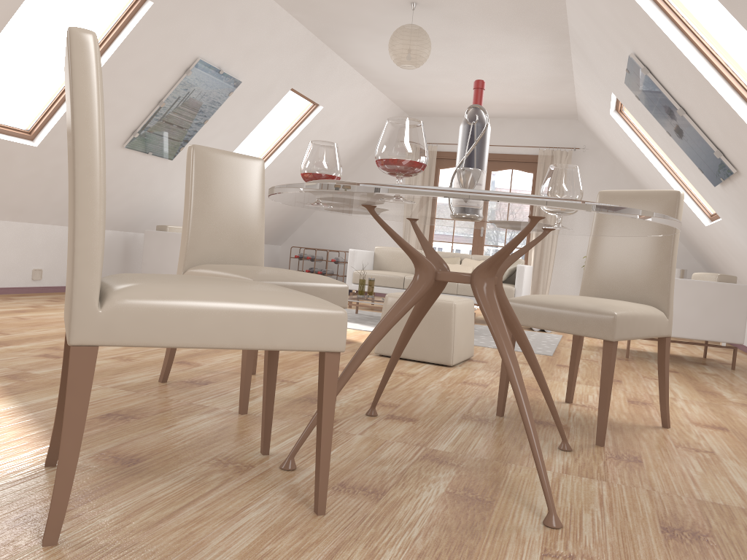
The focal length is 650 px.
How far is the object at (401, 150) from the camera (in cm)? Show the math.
Endpoints: (401, 117), (401, 183)
Actual size ≈ 16.9 cm
Apparent size = 183 - 117 = 66 px
Depth = focal length * actual size / apparent size = 650 * 16.9 / 66 = 166.4 cm
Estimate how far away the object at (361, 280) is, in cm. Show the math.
Endpoints: (362, 263), (364, 295)
Actual size ≈ 30.5 cm
Apparent size = sqrt((364 - 362)^2 + (295 - 263)^2) = 32 px
Depth = focal length * actual size / apparent size = 650 * 30.5 / 32 = 619.5 cm
